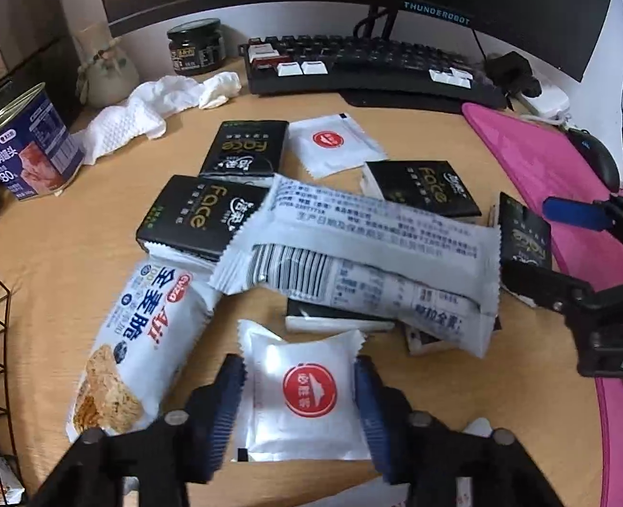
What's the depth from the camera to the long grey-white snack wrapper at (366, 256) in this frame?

0.10 meters

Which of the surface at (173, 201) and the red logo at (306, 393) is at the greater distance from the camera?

The surface at (173, 201)

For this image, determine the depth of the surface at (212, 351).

0.12 meters

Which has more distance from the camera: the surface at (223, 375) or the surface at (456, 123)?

The surface at (456, 123)

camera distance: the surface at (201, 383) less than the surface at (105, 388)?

No

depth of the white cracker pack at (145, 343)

0.09 meters

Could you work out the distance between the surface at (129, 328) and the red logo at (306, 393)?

0.08 meters

